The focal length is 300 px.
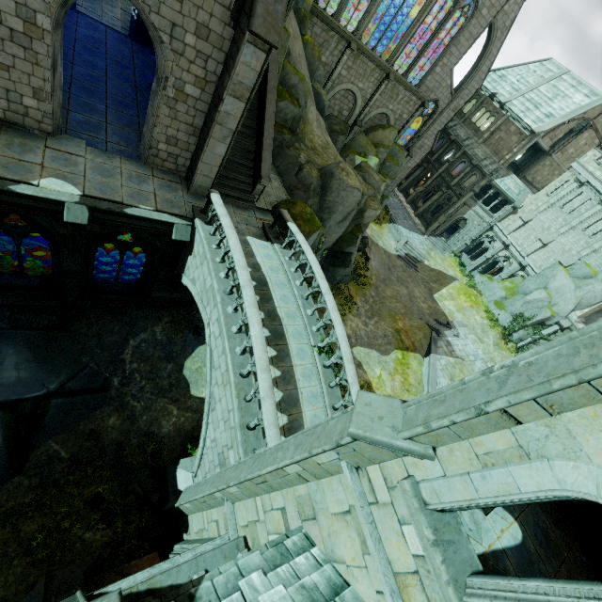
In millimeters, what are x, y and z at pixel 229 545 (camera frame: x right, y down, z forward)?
(-1545, 5309, 6547)

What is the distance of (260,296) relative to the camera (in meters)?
10.7

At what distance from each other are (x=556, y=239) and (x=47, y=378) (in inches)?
1754

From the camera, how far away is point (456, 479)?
10.7ft

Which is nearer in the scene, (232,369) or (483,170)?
(232,369)

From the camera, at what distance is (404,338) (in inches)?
1007

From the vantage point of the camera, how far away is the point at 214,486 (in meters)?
7.52

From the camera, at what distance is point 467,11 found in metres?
25.0

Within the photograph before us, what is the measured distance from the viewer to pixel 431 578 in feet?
11.4

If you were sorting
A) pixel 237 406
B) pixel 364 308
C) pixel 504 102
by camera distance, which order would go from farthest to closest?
pixel 504 102 > pixel 364 308 > pixel 237 406

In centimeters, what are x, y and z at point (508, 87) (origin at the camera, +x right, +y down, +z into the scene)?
(2483, -2562, 3603)

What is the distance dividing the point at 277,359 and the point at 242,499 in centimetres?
385

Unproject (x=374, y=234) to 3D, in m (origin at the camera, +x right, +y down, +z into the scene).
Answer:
(8.06, -7.24, 32.88)

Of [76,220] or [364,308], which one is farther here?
[364,308]

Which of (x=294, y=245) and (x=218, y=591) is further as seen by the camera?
(x=294, y=245)

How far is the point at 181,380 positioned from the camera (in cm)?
1428

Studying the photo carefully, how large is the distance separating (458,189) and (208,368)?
131 feet

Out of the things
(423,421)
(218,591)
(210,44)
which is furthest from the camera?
(210,44)

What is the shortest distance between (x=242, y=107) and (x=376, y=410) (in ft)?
34.6

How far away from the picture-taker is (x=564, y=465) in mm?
2572

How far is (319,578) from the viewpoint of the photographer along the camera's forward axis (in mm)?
4422

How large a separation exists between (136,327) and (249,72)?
1138cm

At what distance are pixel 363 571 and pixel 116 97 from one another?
18053mm
